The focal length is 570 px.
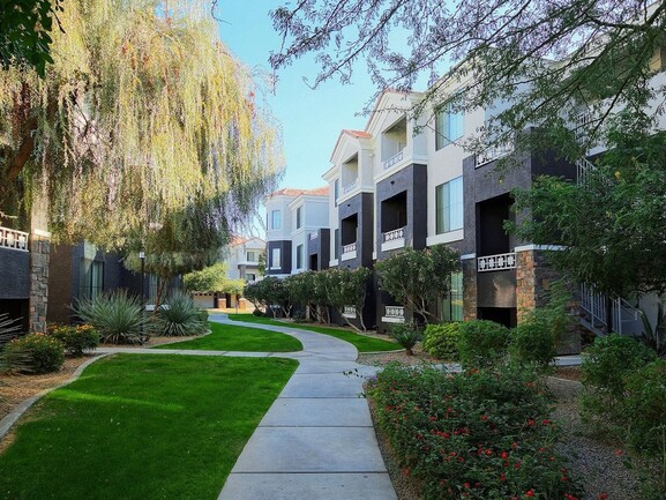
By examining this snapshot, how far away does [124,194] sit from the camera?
8.62 m

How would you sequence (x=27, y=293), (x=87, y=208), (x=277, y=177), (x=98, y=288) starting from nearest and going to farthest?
(x=87, y=208) → (x=277, y=177) → (x=27, y=293) → (x=98, y=288)

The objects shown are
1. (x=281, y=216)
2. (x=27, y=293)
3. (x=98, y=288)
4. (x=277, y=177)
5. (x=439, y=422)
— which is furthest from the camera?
(x=281, y=216)

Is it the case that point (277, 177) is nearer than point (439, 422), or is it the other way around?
point (439, 422)

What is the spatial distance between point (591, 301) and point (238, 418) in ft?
37.8

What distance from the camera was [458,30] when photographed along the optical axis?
7.30 meters

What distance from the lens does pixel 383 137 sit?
25429 millimetres

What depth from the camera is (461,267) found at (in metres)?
18.4

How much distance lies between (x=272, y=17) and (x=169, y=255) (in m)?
14.8

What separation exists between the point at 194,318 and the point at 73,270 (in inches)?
193

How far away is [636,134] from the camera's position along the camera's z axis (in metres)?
8.05

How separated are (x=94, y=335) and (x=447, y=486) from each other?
12181 millimetres

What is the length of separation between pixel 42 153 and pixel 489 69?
6332 mm

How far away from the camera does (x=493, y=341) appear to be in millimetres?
10982

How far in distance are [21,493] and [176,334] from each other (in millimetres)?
17167

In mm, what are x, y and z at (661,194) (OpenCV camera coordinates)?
(4058, -684, 6982)

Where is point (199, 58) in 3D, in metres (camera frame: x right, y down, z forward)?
(-2.00, -2.86, 8.52)

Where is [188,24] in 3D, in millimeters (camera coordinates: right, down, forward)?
(-2158, -3368, 8548)

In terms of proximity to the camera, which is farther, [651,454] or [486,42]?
[486,42]

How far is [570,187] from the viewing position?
837cm

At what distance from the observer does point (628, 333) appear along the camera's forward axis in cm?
1529

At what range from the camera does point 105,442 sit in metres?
6.41
